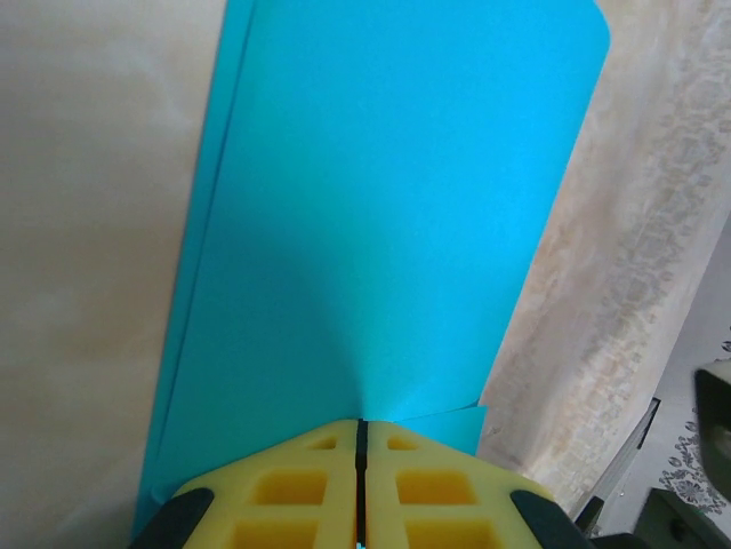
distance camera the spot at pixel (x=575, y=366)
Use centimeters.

The spot at pixel (x=575, y=366) sits about 21.1 cm away.

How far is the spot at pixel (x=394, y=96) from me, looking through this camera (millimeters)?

70 mm or so.

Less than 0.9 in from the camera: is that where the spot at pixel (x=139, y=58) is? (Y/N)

N

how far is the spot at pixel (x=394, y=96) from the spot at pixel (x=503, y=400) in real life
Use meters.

I'd say 0.120 m.

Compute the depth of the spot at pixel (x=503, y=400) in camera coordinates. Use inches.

Close to 6.2 in.

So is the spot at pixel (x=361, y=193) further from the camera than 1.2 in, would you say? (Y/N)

Y

